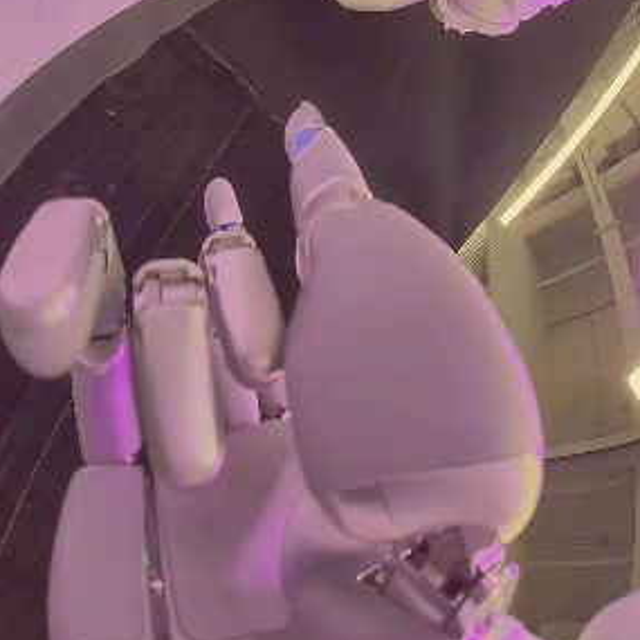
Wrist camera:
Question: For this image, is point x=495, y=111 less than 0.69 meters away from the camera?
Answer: Nope.

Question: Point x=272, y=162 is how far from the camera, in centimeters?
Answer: I'd say 83.8 centimeters.

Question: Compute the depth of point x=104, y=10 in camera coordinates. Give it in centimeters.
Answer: It's about 15.0 centimeters away.

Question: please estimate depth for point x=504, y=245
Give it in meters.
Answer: Estimated at 2.109 meters.

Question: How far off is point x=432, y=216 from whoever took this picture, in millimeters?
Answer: 1202 millimeters or so.

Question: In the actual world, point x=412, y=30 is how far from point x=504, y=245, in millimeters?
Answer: About 1818 millimeters.

